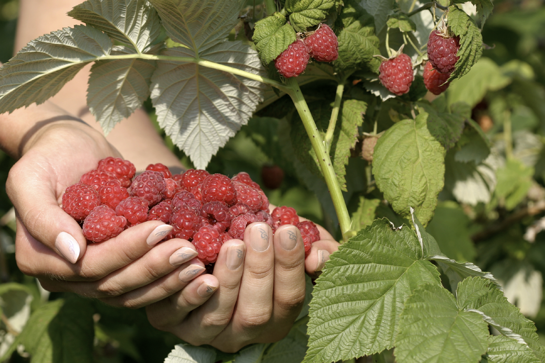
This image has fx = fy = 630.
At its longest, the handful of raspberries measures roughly 5.7in.
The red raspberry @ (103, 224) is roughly 0.7in across.
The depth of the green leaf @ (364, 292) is 12.4in.
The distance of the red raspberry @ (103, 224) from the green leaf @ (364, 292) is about 5.7in.
